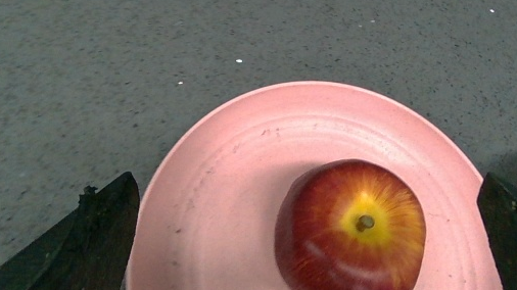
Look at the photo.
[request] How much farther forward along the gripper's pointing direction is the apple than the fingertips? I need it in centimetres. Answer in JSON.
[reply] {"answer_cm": 5.2}
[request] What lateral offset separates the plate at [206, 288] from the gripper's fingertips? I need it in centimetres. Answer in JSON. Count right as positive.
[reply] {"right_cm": -4.4}
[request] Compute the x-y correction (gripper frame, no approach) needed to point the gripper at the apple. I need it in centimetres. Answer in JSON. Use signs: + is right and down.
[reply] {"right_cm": 2.8, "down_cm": 7.7}
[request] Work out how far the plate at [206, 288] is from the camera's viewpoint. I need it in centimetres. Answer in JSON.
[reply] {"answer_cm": 23.1}
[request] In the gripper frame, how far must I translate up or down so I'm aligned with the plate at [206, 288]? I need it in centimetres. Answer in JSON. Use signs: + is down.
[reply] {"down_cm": 13.5}
